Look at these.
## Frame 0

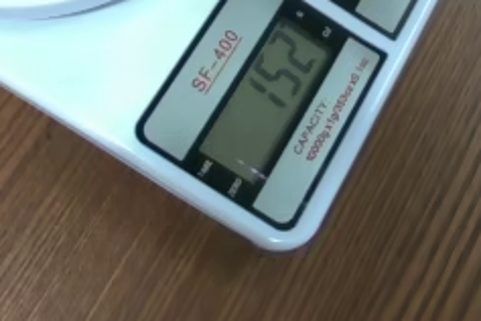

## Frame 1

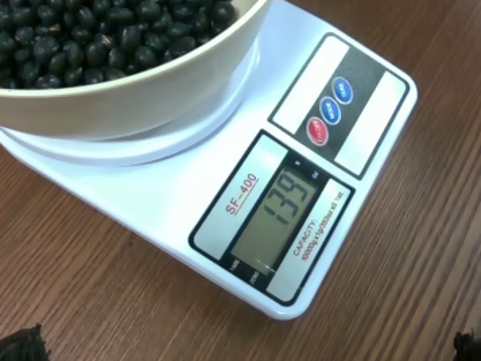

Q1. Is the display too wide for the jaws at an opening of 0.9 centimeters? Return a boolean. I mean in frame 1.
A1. true

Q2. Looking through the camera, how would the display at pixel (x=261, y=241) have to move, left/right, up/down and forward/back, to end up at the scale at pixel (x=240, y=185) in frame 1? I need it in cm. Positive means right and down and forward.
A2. [-1.0, -2.6, 0.5]

